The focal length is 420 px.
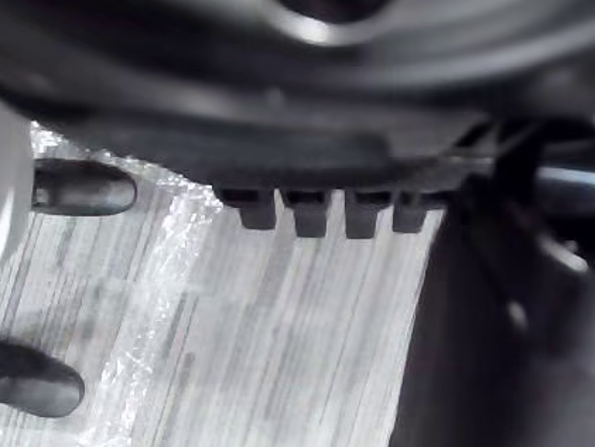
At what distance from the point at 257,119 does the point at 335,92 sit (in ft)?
0.036

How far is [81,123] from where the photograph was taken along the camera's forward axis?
0.061m

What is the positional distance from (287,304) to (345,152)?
59.5cm

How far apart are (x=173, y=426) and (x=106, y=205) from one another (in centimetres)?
33.9

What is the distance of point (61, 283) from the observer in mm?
588

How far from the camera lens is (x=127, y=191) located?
533 millimetres

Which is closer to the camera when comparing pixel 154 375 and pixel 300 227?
pixel 300 227

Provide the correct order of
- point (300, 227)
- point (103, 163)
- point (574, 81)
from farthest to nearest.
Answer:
point (103, 163) → point (300, 227) → point (574, 81)

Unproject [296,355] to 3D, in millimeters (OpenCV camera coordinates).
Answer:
(-1, 206, 648)

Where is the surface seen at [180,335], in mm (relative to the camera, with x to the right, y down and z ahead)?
(-166, 162, 617)

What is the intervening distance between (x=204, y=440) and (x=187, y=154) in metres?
0.672

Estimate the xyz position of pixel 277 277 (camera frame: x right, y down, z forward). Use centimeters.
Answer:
(-2.8, 8.2, 63.5)

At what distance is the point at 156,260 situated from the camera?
0.604 meters

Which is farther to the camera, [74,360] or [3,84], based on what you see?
[74,360]

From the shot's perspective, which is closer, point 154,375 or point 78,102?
point 78,102

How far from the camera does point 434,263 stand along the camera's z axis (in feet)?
0.203

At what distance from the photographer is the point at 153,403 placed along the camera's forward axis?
622mm

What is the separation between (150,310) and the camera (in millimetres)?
608

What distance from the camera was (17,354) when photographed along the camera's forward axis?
0.525 meters

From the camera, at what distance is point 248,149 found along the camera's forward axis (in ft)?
0.207

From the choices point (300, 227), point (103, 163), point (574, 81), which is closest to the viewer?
point (574, 81)

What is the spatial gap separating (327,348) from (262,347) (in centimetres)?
10.0

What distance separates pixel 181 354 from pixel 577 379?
63.5cm
